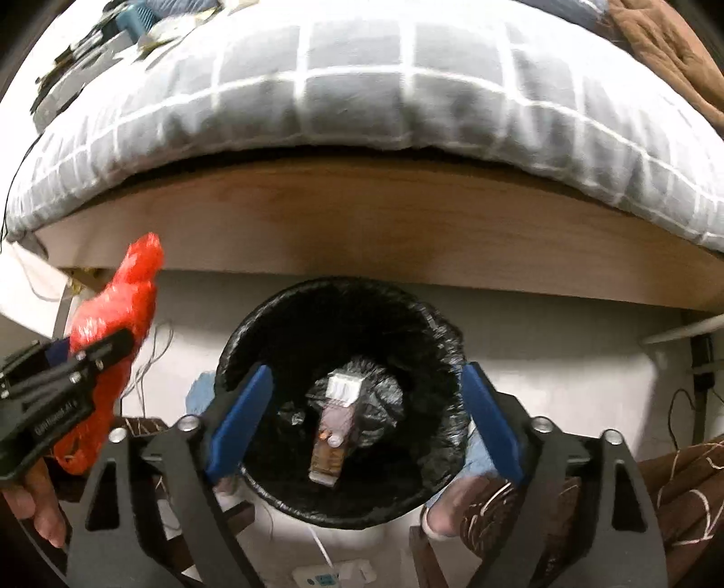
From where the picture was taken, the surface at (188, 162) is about 7 inches away.
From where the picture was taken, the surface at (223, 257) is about 11 inches away.
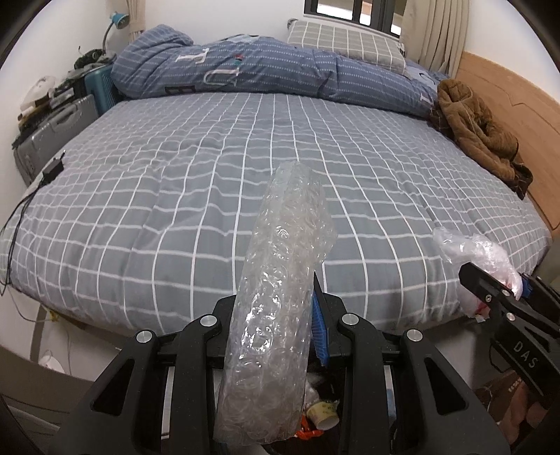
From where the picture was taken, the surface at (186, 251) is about 9 inches away.
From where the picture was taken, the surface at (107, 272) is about 8 inches away.
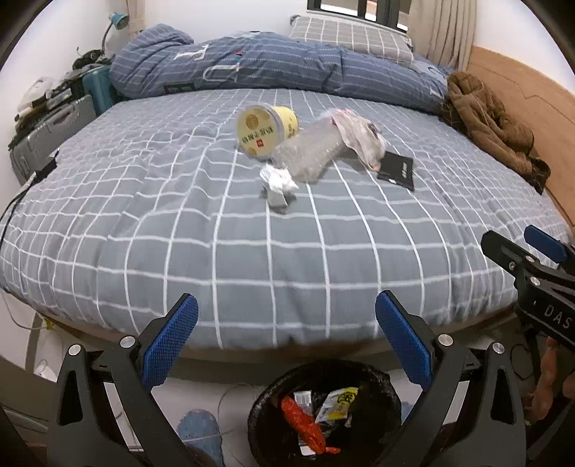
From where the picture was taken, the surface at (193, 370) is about 21 inches away.
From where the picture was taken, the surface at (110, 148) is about 13 inches away.
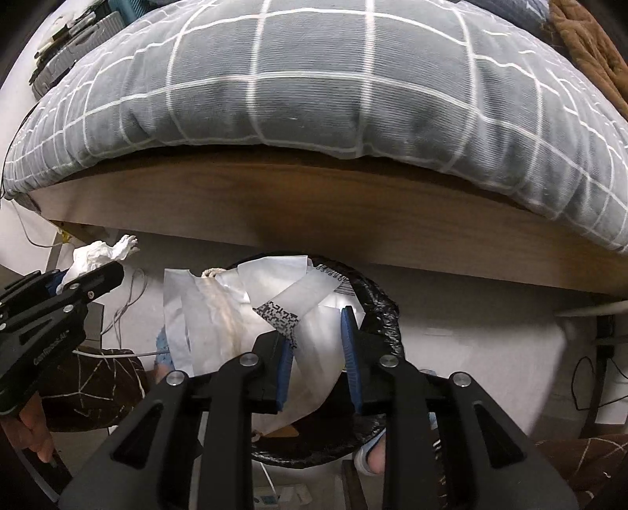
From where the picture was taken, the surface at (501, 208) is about 6 inches away.
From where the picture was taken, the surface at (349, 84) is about 3 inches away.
